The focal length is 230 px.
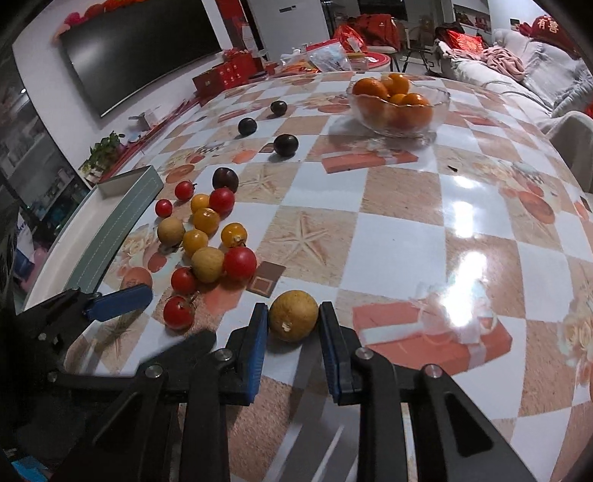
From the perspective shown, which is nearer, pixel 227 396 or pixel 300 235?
pixel 227 396

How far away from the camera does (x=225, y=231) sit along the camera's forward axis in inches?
6.60

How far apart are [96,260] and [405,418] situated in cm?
29.9

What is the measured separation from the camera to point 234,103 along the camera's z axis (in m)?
0.458

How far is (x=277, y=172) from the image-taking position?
0.737 ft

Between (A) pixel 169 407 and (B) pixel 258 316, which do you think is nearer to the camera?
(A) pixel 169 407

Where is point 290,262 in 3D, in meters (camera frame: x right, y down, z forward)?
(-0.004, 0.014, 0.155)

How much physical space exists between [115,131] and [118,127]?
0.167 feet

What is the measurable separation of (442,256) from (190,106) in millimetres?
2484

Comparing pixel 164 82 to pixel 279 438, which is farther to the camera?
pixel 164 82

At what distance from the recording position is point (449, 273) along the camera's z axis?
12.2 centimetres

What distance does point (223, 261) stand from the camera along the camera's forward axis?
149 mm

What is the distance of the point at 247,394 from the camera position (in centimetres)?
6.0

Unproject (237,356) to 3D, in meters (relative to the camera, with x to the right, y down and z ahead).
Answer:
(-0.021, 0.042, 0.075)

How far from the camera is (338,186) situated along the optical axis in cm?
19.1

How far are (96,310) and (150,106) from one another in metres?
2.451

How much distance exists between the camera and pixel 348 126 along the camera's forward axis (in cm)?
26.0
